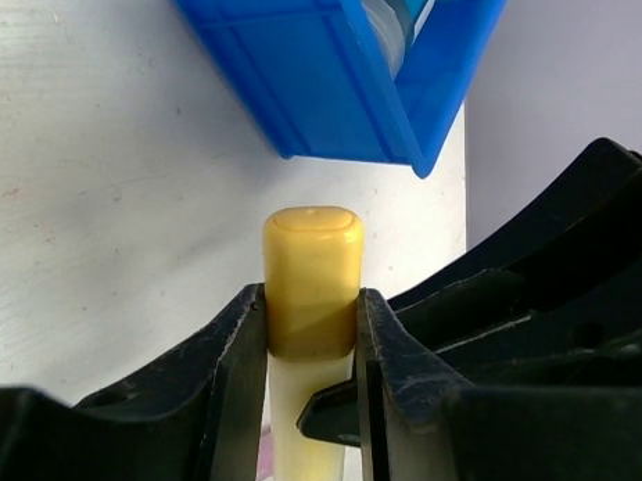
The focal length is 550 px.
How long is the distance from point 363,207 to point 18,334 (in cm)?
23.2

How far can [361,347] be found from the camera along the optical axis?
126 mm

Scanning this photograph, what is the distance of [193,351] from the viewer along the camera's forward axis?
9.7cm

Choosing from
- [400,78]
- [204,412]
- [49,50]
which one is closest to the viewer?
[204,412]

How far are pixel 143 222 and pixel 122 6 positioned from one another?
8.5cm

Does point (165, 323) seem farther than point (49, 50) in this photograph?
Yes

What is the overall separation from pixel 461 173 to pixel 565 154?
0.364 feet

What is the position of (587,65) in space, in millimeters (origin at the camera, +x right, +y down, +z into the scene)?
(241, -158, 483)

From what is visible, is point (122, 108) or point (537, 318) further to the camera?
point (122, 108)

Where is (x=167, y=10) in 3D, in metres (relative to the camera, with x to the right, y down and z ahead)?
(-0.063, -0.095, 0.223)

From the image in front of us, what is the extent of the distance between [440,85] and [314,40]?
8.9 cm

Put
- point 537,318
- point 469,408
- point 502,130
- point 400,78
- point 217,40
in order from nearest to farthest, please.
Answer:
point 469,408
point 537,318
point 217,40
point 400,78
point 502,130

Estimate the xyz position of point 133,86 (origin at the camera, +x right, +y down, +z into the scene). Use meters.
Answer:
(-0.074, -0.061, 0.217)

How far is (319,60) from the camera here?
8.40 inches

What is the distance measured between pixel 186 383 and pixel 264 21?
166 mm

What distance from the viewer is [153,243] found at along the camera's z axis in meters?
0.23

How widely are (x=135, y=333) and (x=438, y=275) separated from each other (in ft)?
0.45

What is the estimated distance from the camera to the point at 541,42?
1.631 feet

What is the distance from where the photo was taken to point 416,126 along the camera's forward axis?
10.14 inches

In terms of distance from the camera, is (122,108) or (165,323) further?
(165,323)

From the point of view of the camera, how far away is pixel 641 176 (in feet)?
0.50

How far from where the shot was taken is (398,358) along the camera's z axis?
0.306 feet

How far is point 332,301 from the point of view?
13.4cm
